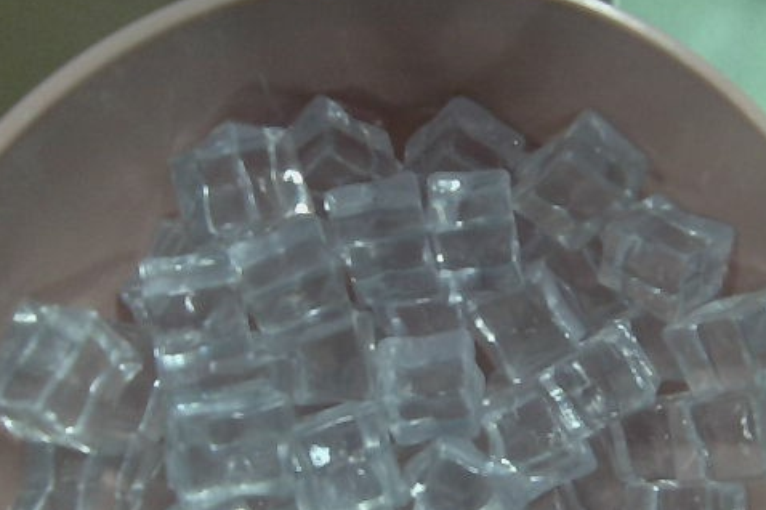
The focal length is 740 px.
**What's the camera depth reading for the ice @ <664, 252>?**
7.1 inches

**Tell me how wide the ice @ <664, 252> is.**
1.3 inches

